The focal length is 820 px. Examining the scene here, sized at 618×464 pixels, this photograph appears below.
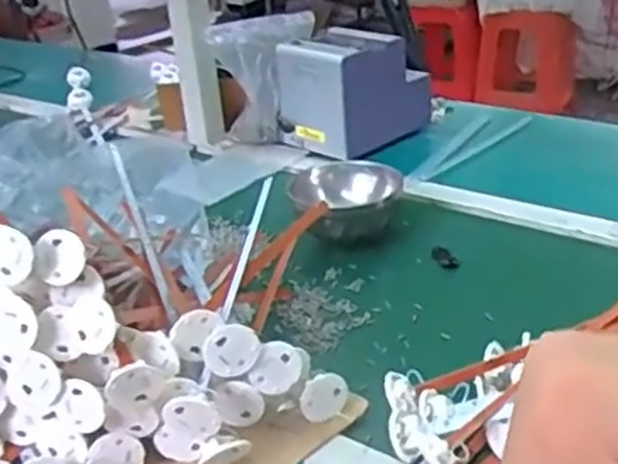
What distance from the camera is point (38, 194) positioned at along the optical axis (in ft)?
3.378

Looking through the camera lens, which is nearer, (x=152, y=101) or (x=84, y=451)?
(x=84, y=451)

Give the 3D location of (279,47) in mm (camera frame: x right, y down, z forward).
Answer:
(-40, -248, 1106)

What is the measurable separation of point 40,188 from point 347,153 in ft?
1.294

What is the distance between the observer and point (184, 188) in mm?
1112

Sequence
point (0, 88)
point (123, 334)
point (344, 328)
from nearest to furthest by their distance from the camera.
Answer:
1. point (123, 334)
2. point (344, 328)
3. point (0, 88)

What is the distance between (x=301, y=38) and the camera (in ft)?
3.792

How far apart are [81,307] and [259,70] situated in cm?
67.6

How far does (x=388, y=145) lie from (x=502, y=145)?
16.8 centimetres

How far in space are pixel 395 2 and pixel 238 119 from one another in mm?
298

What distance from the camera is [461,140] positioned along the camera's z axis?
1.164 meters

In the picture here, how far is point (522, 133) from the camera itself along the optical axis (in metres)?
1.209

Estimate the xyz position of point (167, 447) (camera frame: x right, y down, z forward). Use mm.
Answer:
(-103, 157, 601)

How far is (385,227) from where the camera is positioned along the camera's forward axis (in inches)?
35.52

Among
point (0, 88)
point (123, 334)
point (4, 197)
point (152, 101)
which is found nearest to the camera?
point (123, 334)

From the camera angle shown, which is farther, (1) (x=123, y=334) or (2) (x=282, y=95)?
(2) (x=282, y=95)

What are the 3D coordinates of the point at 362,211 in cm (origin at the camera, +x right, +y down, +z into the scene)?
(5.7, -2.2, 86.2)

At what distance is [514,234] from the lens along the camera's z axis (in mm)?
922

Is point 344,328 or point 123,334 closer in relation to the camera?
point 123,334

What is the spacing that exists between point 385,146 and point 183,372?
0.651m

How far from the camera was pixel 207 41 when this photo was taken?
115.4 cm

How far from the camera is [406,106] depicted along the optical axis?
1.170 m

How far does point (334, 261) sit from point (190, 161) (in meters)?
0.365
